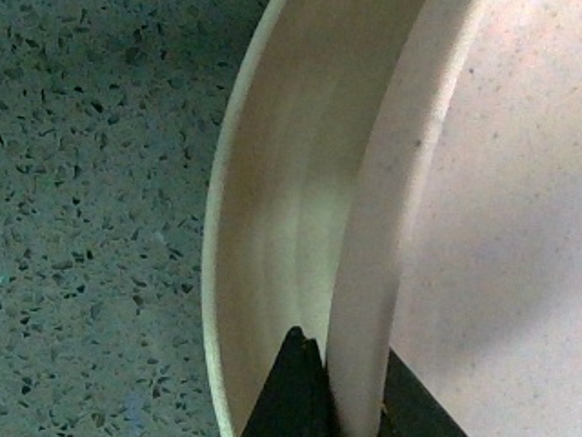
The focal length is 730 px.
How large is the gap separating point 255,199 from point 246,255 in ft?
0.04

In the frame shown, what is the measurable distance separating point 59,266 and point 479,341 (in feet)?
0.28

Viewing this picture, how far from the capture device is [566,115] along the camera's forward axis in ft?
0.41

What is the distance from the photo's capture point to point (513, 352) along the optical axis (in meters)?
0.13

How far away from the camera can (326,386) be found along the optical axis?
8.5cm

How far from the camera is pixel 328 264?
0.545 feet

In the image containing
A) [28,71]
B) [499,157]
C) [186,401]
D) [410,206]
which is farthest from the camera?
[186,401]

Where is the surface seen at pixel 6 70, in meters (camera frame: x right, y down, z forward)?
(-0.057, -0.030, 0.142)

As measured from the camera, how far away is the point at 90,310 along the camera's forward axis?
0.15m

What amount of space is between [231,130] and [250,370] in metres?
0.05

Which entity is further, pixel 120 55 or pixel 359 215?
pixel 120 55

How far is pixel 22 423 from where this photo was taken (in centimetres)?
15.0

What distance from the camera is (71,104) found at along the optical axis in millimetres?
147

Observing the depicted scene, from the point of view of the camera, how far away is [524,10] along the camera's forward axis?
0.378 feet

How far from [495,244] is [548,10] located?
3.9 cm

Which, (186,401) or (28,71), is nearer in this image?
(28,71)

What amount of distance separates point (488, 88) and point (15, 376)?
10.8 cm

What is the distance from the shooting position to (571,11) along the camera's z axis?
0.400 ft

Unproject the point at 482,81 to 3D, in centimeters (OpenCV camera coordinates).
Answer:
(3.0, -2.1, 11.3)

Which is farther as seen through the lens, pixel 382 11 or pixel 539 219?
pixel 382 11

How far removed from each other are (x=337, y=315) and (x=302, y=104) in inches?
2.97

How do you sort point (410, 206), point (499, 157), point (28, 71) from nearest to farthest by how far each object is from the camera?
point (410, 206)
point (499, 157)
point (28, 71)

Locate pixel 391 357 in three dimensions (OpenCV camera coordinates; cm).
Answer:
(1.2, 1.7, 8.9)
